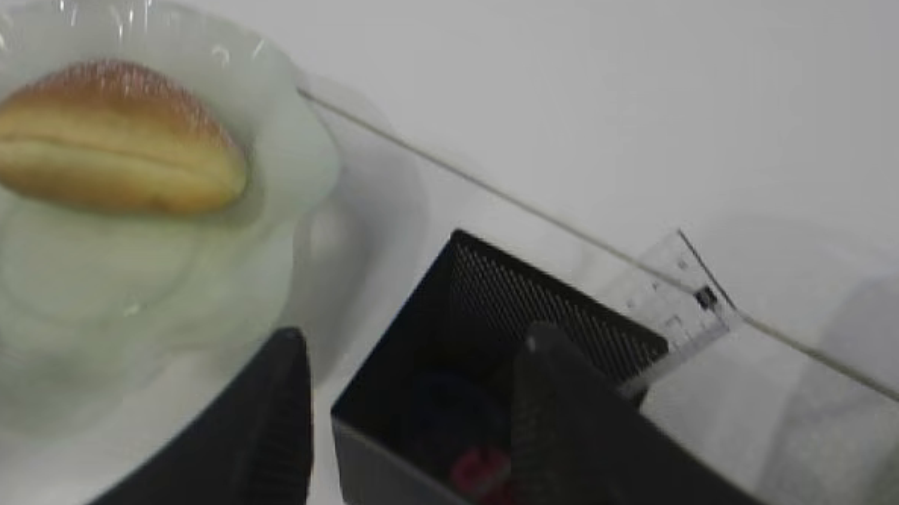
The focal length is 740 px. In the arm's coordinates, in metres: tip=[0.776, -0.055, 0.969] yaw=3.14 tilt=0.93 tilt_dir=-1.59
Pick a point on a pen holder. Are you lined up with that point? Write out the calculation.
Pen holder: at (429, 495)
Where the gripper would land if it went straight down: (394, 447)
Offset right in the picture ≈ 0.010 m
Offset up in the picture ≈ -0.010 m
Picture right, in the arm's axes = (cos(yaw), sin(yaw)) = (cos(3.14), sin(3.14)) = (-1.000, 0.002)
Picture up, in the arm's axes = (-sin(yaw), cos(yaw)) = (-0.002, -1.000)
Move = offset right × picture right + offset up × picture up = 0.010 × (-1.000, 0.002) + (-0.010) × (-0.002, -1.000) = (-0.010, 0.010) m
Target = tip + move = (0.776, -0.055) + (-0.010, 0.010) = (0.766, -0.045) m
Length of the move = √((-0.010)² + 0.010²) = 0.014 m
Lined up (within 0.02 m)? 0.014 < 0.02, so yes
